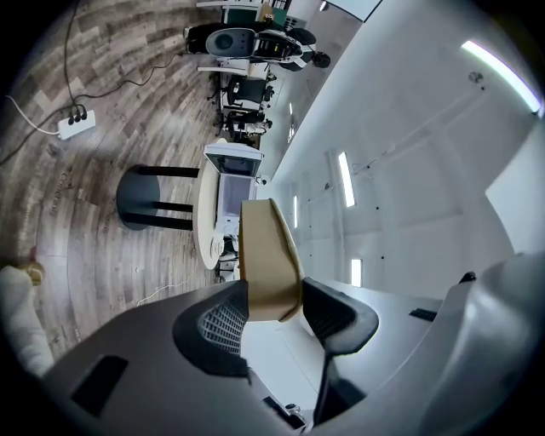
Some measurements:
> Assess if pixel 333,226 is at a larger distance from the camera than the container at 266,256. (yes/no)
yes
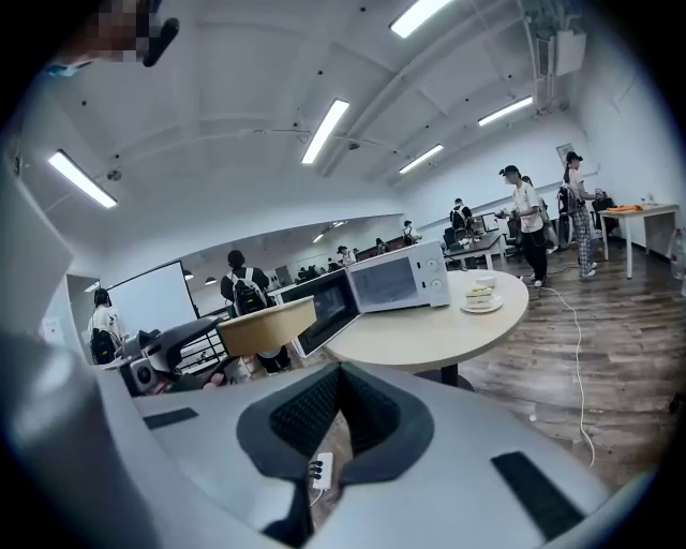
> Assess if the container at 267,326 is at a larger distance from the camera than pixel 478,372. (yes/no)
no
